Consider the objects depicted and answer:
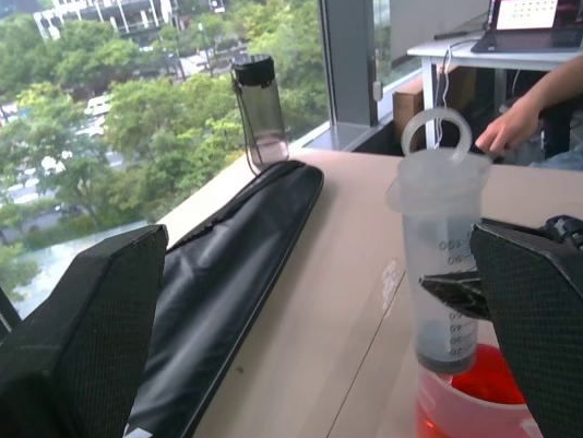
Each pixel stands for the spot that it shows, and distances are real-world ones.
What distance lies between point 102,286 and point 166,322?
13.64 inches

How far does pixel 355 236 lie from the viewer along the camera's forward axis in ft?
1.70

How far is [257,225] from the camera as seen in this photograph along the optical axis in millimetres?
513

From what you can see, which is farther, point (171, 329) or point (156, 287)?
point (171, 329)

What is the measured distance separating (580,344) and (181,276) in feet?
1.35

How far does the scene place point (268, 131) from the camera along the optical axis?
0.69m

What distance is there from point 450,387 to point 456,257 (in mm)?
87

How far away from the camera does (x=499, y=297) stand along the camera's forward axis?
9.0cm

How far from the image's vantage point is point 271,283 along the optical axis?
44.9 centimetres

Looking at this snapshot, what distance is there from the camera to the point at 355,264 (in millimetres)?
477

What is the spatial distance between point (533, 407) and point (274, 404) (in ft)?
0.98

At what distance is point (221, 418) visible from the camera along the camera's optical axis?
0.34 meters

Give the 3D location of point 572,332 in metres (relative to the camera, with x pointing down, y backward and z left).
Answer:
(0.018, -0.067, -0.043)

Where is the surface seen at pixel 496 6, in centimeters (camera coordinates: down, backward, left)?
(-59.3, -120.1, -57.0)

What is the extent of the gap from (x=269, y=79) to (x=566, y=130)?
66.8 centimetres

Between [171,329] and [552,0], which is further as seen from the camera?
[552,0]

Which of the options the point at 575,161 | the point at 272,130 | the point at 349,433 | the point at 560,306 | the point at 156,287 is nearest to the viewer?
the point at 560,306

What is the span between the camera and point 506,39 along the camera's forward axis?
1.13 metres

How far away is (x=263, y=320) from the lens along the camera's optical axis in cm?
42.3

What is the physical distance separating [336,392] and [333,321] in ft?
0.25

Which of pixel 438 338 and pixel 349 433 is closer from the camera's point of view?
pixel 438 338

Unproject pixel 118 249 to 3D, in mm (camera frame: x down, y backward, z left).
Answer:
(6, -77, 31)

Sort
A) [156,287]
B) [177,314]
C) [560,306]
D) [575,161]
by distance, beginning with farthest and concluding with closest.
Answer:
[575,161], [177,314], [156,287], [560,306]
